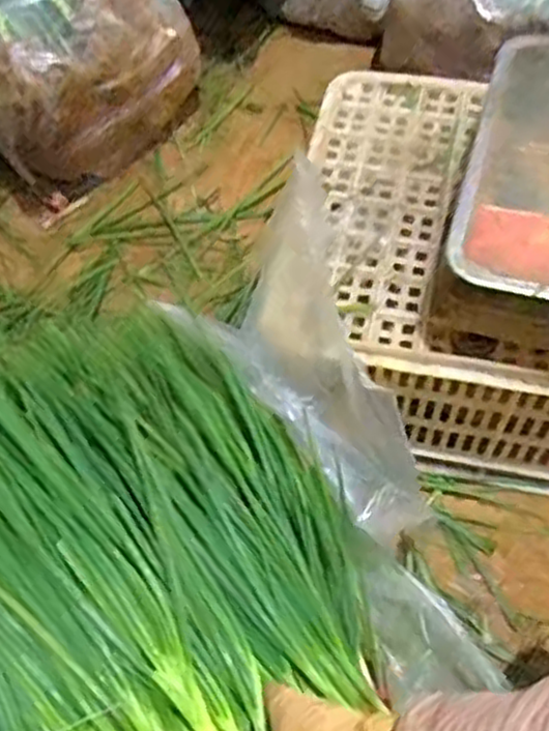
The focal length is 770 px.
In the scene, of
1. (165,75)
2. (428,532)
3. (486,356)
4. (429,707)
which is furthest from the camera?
(165,75)

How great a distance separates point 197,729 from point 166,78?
868mm

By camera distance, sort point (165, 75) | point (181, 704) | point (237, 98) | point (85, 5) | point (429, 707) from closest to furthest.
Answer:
point (429, 707) < point (181, 704) < point (85, 5) < point (165, 75) < point (237, 98)

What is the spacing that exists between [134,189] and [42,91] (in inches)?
7.11

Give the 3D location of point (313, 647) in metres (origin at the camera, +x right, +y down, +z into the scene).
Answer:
(0.029, 0.210, 0.554)

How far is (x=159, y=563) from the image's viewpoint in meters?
0.511

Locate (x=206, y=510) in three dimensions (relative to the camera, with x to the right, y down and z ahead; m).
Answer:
(-0.052, 0.111, 0.579)

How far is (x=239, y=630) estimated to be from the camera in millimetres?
511

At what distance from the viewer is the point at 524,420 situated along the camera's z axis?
2.482 ft

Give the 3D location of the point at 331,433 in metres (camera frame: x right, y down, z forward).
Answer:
(0.050, 0.060, 0.676)

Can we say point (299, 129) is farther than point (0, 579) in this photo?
Yes

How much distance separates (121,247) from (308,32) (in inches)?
18.49

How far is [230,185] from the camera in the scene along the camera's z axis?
109.5 centimetres

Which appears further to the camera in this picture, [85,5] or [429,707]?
[85,5]

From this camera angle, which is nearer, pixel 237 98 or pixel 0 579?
pixel 0 579

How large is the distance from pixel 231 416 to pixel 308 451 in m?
0.072

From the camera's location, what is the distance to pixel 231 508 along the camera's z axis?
0.590 meters

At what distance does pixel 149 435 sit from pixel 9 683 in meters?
0.224

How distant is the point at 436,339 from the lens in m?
0.726

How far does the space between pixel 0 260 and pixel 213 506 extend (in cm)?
59.2

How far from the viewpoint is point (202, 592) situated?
0.515m

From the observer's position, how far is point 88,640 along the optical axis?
463 millimetres

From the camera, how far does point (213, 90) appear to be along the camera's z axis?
118.1cm
